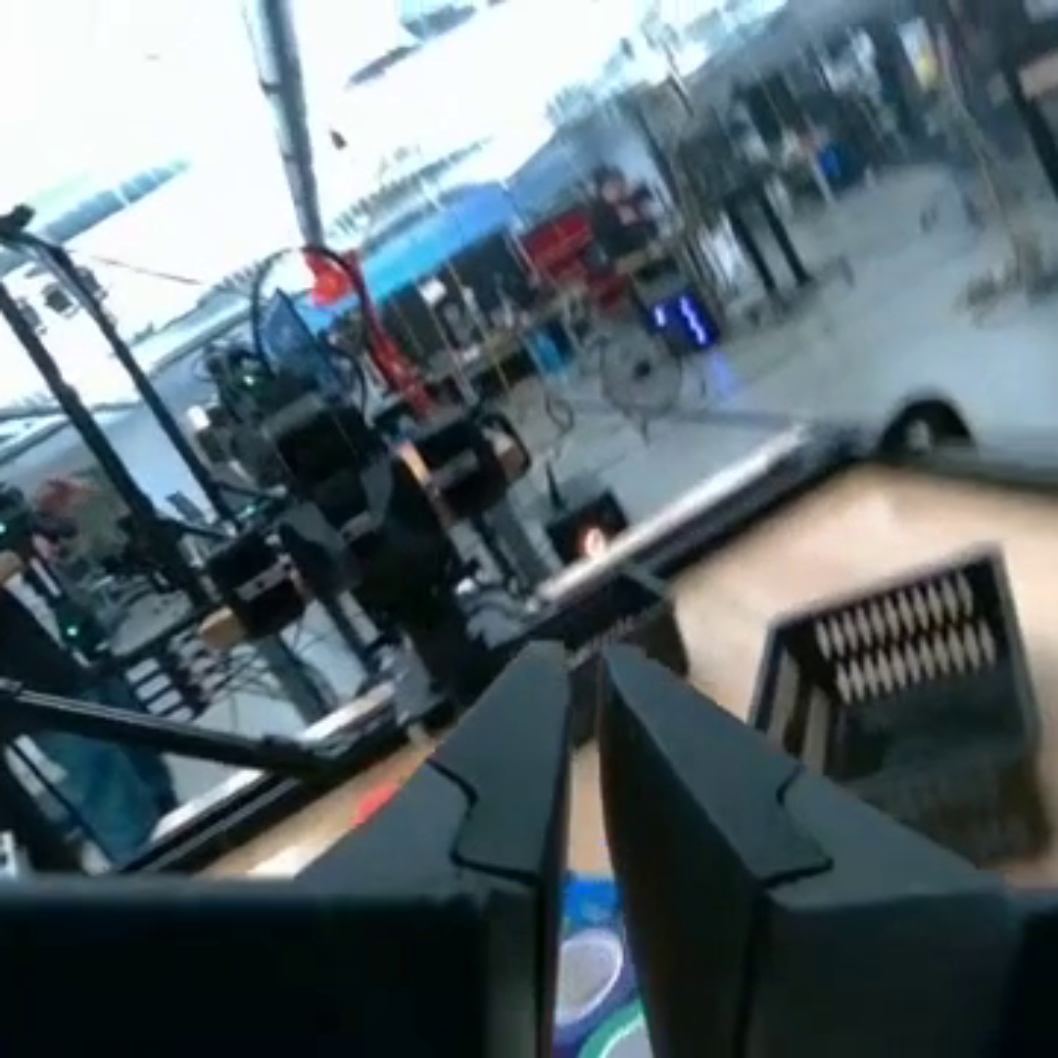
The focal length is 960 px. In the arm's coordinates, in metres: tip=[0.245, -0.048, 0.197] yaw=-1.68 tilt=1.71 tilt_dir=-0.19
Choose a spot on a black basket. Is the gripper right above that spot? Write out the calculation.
Black basket: pixel (894, 692)
Spot straight below the gripper: below the image
Offset right in the image: about 0.091 m
Offset up in the image: about 0.337 m
Image right, in the arm's axes = (cos(yaw), sin(yaw)) = (cos(-1.68), sin(-1.68)) = (-0.109, -0.994)
Image up, in the arm's axes = (-sin(yaw), cos(yaw)) = (0.994, -0.109)
Move = offset right * image right + offset up * image up = 0.091 * (-0.109, -0.994) + 0.337 * (0.994, -0.109) = (0.325, -0.127) m
New position = tip + move = (0.245, -0.048) + (0.325, -0.127) = (0.570, -0.175) m
Length of the move = sqrt(0.325^2 + (-0.127)^2) = 0.349 m
Lined up (within 0.02 m)? 0.349 >= 0.02, so no
